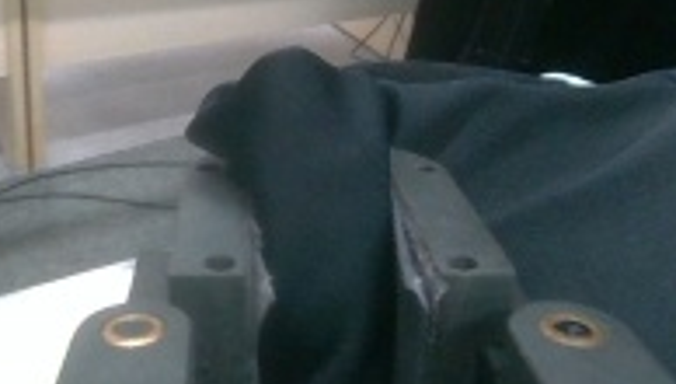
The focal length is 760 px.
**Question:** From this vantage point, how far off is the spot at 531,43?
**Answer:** 1.6 meters.

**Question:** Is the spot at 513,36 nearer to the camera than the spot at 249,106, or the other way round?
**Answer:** The spot at 249,106.

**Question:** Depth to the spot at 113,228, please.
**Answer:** 1.4 meters.

